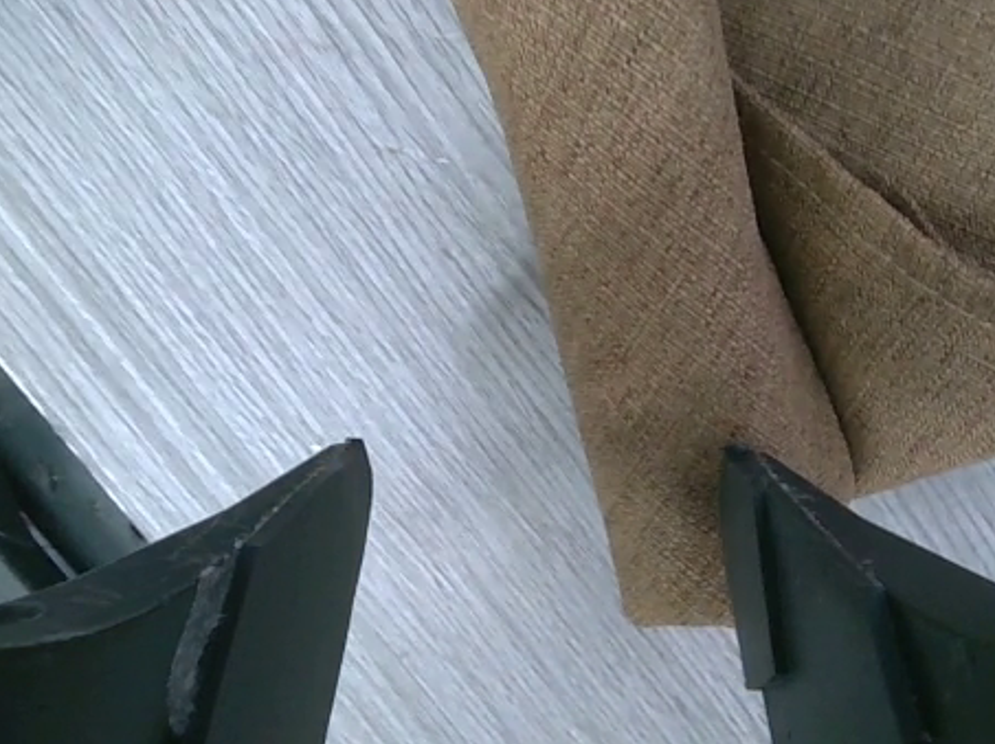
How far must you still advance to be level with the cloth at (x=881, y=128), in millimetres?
~59 mm
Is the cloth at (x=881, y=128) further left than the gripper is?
no
